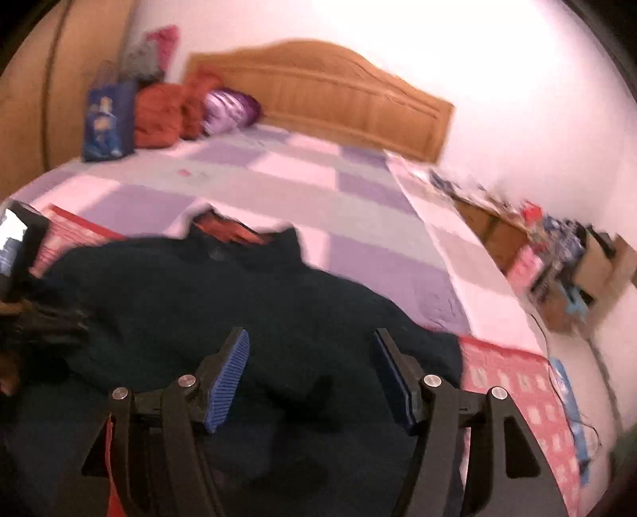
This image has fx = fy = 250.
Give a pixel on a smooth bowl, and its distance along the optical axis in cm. Not in this picture.
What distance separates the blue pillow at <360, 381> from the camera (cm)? No blue pillow in this image.
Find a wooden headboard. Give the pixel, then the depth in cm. <342, 92>, 132.7 centimeters
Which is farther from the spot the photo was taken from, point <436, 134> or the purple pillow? point <436, 134>
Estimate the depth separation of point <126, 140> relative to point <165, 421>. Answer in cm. 63.1
